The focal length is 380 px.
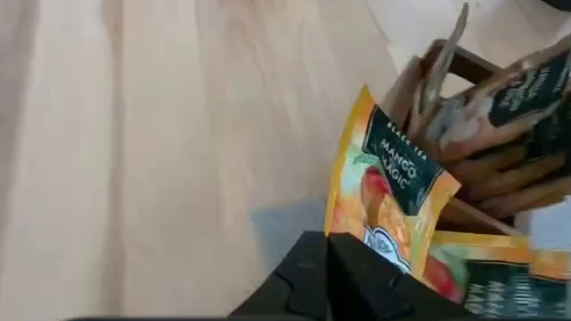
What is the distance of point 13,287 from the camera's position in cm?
14.8

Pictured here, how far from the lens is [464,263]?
0.154 metres

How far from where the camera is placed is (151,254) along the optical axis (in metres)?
0.168

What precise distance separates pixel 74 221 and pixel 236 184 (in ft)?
0.250

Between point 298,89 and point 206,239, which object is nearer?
point 206,239

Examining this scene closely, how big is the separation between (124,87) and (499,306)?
0.697ft

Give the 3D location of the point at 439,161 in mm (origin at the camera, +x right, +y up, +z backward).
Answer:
(73, -1, -177)

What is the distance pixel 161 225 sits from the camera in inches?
6.94

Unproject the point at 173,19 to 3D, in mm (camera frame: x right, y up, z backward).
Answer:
(-74, 94, -253)

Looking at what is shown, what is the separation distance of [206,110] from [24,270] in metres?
0.117

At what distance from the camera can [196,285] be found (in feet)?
0.542

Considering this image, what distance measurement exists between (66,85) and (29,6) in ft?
0.221

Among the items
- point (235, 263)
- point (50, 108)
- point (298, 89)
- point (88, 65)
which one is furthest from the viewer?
point (298, 89)

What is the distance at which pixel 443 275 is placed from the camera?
153mm

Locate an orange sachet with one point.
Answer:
(387, 185)

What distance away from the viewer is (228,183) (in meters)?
0.196

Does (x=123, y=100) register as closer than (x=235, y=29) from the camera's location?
Yes

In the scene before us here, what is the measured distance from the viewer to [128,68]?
0.222 meters
